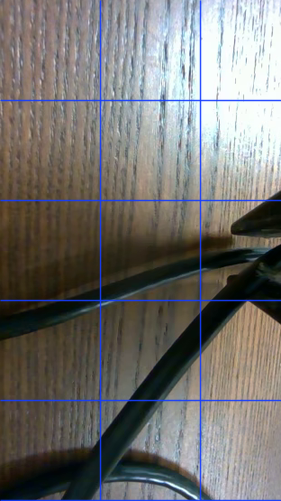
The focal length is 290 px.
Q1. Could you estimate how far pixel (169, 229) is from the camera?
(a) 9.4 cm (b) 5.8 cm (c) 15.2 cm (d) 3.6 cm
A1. a

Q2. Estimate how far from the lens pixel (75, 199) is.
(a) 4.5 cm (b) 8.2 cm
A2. b

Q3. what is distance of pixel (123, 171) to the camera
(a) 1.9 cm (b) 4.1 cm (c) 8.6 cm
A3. c

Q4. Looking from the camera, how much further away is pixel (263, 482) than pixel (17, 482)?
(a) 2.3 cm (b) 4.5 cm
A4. b

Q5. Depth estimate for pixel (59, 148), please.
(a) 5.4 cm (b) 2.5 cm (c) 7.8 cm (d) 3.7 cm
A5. c

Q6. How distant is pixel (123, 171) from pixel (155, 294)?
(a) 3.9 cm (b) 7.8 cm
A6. a

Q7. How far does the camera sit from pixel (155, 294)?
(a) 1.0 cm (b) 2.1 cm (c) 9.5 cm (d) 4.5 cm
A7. c

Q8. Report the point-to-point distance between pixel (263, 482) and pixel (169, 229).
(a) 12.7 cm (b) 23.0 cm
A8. a

